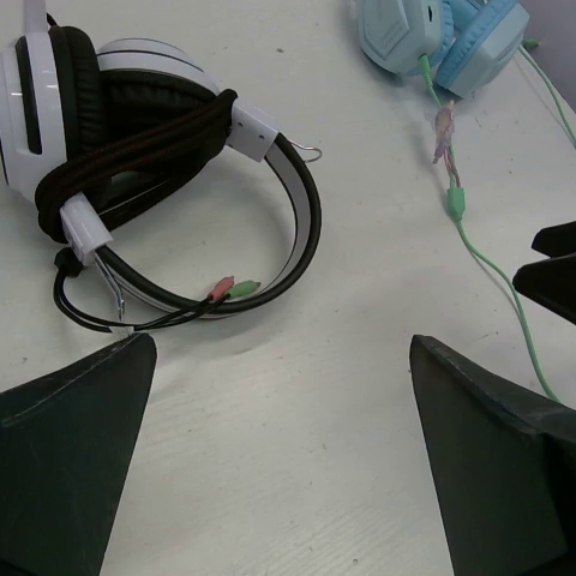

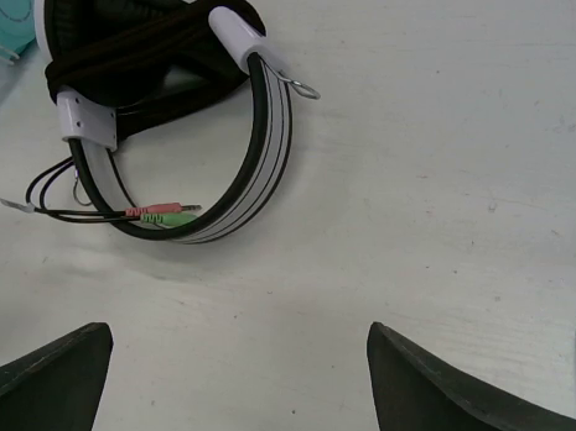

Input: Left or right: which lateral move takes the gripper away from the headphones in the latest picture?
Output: right
